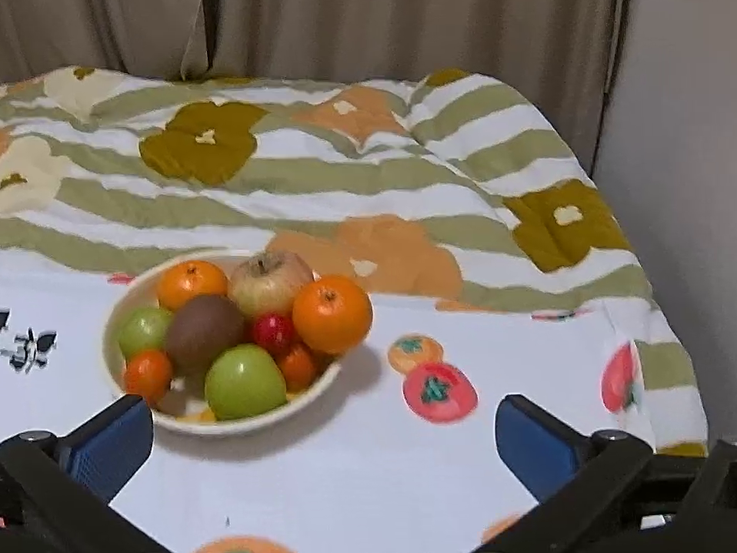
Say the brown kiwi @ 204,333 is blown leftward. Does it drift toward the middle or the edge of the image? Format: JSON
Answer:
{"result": "the edge"}
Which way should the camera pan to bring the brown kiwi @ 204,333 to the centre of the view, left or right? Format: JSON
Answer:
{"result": "left"}
